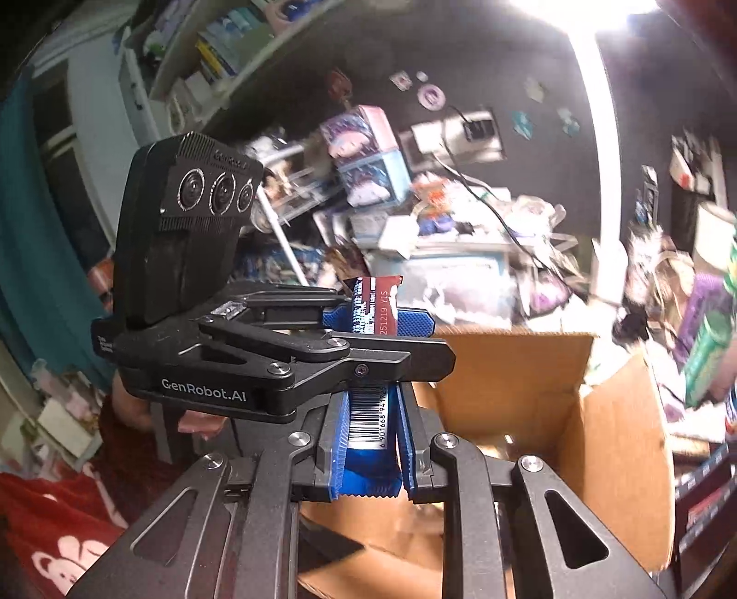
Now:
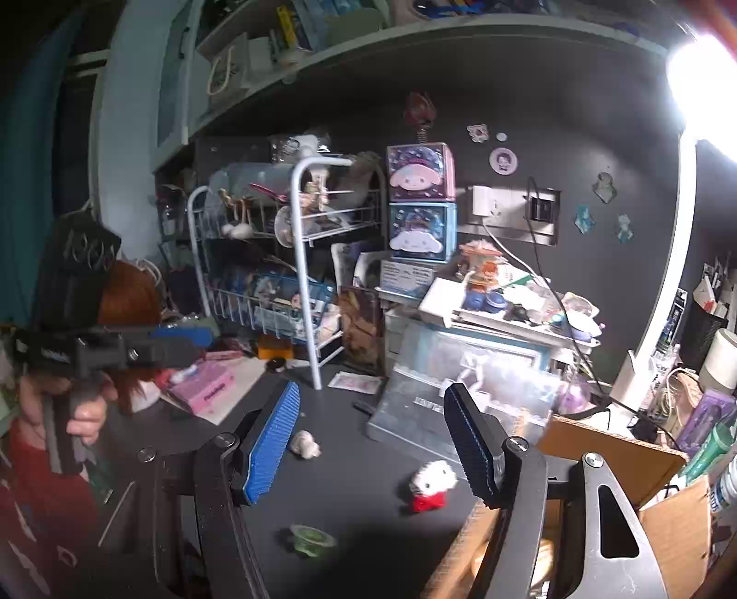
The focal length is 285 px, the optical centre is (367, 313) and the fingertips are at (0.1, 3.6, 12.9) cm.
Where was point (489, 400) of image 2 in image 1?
[455, 312]
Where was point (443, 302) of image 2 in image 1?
[396, 238]
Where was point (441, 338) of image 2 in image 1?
[408, 268]
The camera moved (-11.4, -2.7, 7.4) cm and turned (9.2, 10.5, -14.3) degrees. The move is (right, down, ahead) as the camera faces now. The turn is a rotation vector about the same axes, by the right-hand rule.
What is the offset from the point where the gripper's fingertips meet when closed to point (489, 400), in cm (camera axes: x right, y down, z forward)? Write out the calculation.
Same point in image 1: (455, 312)
Lens distortion: too large to triangulate
Depth: about 32.9 cm
Right of the camera: about 15.6 cm
Down from the camera: about 11.1 cm
From the fingertips = (right, down, depth) - fingertips = (15.6, 11.1, 32.9) - (0.1, 3.6, 12.9) = (15.5, 7.5, 20.0) cm
Between the fingers? no
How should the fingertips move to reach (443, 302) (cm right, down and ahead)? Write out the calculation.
Same point in image 1: (396, 238)
Lens distortion: small
With the camera's turn undone = (396, 238) rotated by (-9.2, -10.5, 14.3) degrees = (355, 288)
Shift in x = 355 - 443 = -88 px
Pixels from centre = 355 - 367 = -12 px
Depth = (focal length * move right - pixels from centre * move ahead) / shift = (285 * (-11.4) - (-12) * 7.4) / (-88) = (-3249 - (-88.8)) / (-88) = -3160.2 / (-88) = 35.9 cm
Right of the camera: about 9.8 cm
Down from the camera: about -1.4 cm
From the fingertips = (right, down, depth) - fingertips = (9.8, -1.4, 35.9) - (0.1, 3.6, 12.9) = (9.7, -5.0, 23.0) cm
Between the fingers? no
